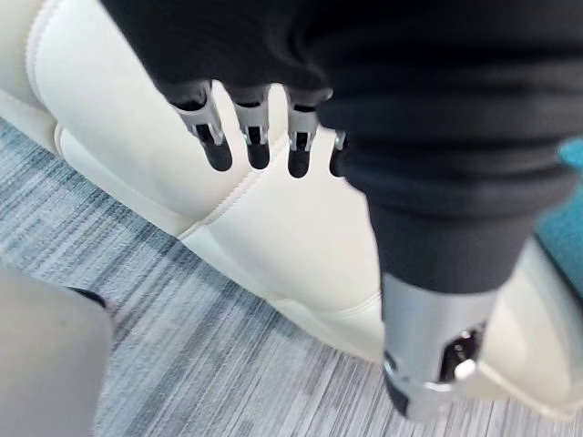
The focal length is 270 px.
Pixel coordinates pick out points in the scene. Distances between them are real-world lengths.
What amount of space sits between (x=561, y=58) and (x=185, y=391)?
2.139 ft

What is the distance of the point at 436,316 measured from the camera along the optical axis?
2.51 inches

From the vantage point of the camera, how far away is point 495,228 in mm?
50

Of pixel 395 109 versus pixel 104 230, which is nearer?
pixel 395 109

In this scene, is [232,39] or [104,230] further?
[104,230]

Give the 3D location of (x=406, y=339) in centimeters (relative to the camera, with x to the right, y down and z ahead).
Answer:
(2.8, 2.9, 7.2)

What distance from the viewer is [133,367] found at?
1.655ft

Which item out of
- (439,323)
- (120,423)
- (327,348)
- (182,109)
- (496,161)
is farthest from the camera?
(327,348)

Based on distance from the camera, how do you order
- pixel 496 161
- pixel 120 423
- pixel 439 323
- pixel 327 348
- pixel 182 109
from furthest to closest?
1. pixel 327 348
2. pixel 120 423
3. pixel 182 109
4. pixel 439 323
5. pixel 496 161

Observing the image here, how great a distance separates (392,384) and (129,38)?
0.399 feet

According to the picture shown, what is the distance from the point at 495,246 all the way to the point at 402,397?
6.1 cm

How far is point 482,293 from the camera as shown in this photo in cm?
6.0

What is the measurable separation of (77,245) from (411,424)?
937 millimetres

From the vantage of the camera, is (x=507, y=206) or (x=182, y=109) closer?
(x=507, y=206)

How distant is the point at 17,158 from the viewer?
522 mm

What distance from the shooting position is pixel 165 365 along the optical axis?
20.73 inches

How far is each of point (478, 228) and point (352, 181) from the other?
26 mm

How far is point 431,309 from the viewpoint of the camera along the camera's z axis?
0.208 ft

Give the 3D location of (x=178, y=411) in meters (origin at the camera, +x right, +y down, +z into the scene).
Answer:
(-0.226, 0.348, 0.522)

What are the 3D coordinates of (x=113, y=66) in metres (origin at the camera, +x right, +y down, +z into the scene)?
(-0.160, -0.138, 0.238)

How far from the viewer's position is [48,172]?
54.0 centimetres

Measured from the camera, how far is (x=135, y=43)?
70mm

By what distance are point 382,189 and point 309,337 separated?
67.2cm
